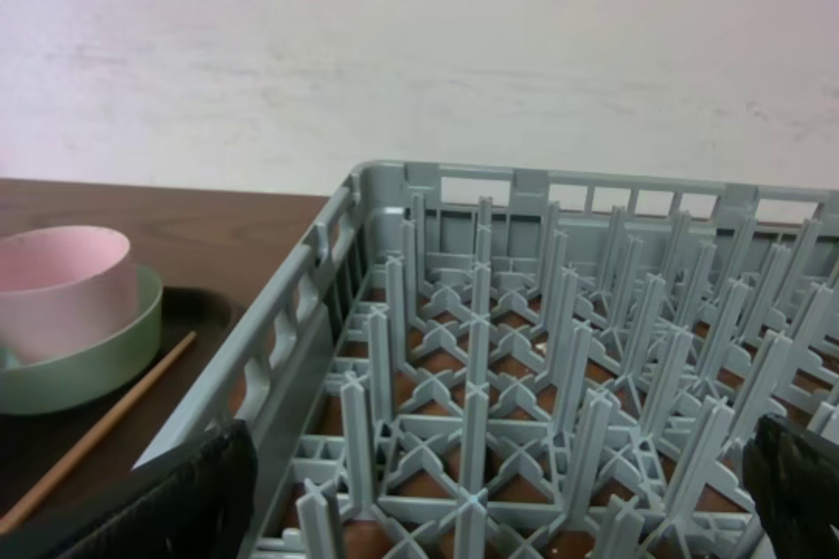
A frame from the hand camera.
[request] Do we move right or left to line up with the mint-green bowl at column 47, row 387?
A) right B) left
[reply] B
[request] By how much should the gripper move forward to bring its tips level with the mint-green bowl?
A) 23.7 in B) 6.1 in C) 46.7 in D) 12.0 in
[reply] B
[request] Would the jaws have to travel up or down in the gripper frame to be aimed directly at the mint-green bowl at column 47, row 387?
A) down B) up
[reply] A
